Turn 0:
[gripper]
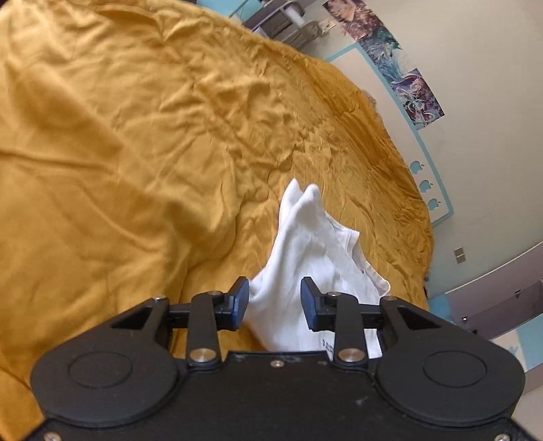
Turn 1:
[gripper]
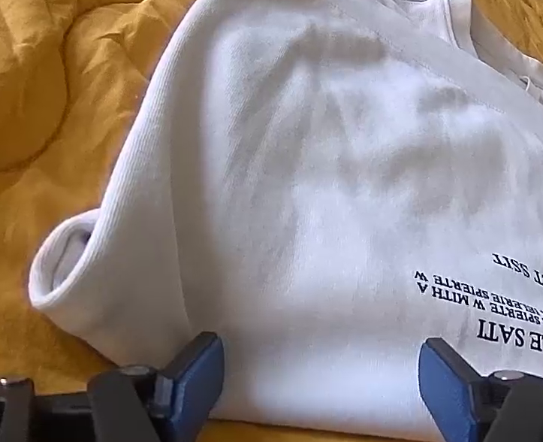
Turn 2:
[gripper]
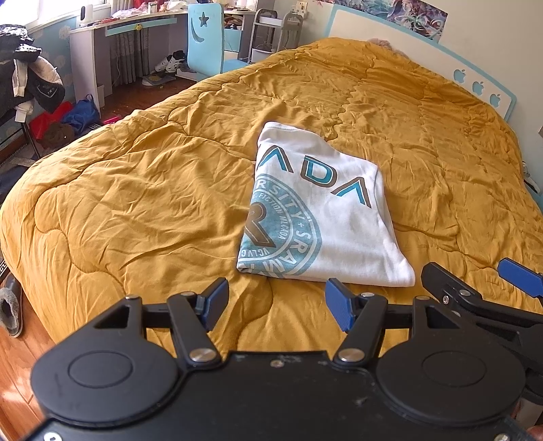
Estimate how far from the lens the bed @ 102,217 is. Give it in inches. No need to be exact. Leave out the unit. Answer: 11
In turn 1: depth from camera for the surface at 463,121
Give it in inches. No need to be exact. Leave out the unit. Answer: 11
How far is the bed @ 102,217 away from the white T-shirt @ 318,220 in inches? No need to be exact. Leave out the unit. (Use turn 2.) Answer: 12
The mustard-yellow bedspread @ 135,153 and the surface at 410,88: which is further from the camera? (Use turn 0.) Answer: surface at 410,88
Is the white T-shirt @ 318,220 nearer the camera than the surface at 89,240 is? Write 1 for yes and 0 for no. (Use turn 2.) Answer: 0
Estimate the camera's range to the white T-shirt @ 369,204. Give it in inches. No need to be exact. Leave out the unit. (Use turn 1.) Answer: 8
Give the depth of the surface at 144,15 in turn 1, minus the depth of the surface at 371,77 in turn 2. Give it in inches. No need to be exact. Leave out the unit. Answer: -38
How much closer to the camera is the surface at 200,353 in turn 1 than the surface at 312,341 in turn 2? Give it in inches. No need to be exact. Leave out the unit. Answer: 5
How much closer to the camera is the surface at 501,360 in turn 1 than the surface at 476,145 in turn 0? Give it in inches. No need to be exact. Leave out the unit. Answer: 51
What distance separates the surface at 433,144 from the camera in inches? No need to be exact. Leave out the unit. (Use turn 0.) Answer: 64
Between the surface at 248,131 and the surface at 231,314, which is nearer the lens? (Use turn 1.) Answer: surface at 231,314
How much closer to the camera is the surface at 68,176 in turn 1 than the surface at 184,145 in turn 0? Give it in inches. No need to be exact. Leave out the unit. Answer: 3
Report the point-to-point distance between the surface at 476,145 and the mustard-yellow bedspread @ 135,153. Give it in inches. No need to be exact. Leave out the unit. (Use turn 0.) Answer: 87
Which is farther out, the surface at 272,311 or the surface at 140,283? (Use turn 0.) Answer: surface at 272,311
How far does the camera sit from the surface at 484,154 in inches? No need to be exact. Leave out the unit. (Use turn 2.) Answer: 38
